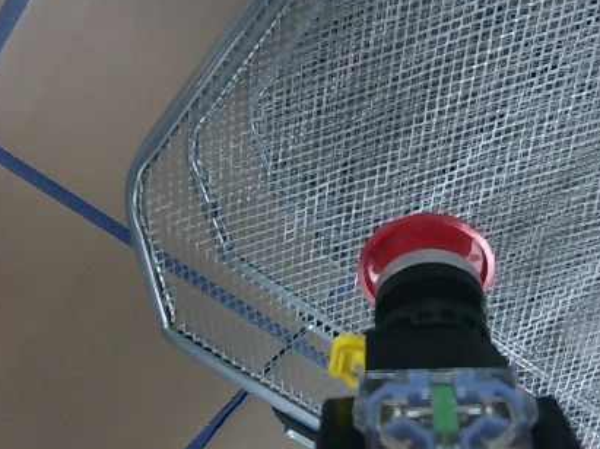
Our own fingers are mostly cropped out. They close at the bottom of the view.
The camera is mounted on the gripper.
The button near 431,325 lies ahead of the gripper tips, along the gripper axis, by 1 cm.
Aligning the claw with the button near 431,325 in the end effector's frame takes 0 cm left and 2 cm up.
